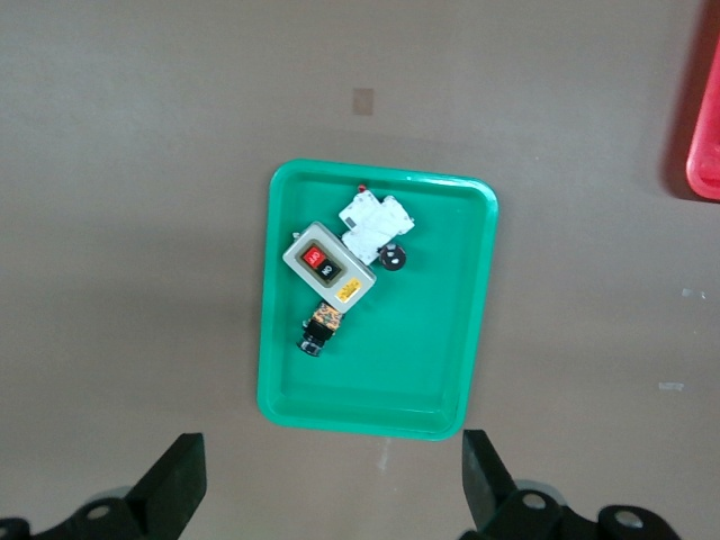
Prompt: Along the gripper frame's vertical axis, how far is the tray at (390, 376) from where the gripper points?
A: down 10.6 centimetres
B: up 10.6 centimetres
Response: A

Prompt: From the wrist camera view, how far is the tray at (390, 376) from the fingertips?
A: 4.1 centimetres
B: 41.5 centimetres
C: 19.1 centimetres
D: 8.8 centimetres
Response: B

